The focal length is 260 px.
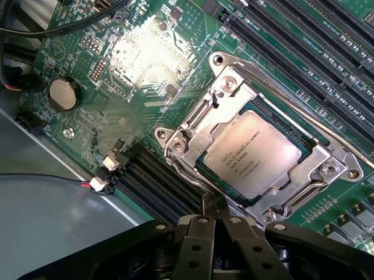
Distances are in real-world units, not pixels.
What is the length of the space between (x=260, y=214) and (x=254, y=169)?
0.031 metres

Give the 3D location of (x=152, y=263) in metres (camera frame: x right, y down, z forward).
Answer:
(-0.013, 0.049, 0.102)

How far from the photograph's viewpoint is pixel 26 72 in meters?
0.177

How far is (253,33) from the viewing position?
126mm

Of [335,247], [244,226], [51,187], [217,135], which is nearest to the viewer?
[335,247]

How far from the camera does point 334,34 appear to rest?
11.6 centimetres

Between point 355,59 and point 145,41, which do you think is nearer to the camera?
point 355,59

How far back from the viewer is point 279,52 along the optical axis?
0.126m

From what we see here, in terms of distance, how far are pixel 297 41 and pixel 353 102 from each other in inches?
1.60

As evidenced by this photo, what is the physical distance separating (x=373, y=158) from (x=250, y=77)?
76 millimetres

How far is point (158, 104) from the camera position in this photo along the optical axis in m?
0.156

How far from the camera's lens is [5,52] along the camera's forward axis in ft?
0.587

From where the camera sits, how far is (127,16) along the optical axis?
5.64 inches

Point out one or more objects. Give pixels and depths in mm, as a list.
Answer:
- cpu [252, 154]: 141 mm
- green motherboard [139, 60]: 150 mm

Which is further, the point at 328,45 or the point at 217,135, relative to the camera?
the point at 217,135

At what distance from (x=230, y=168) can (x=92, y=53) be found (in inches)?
4.22

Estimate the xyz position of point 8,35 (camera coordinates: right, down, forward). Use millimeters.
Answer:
(-128, -75, 185)

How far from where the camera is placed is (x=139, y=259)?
0.316ft
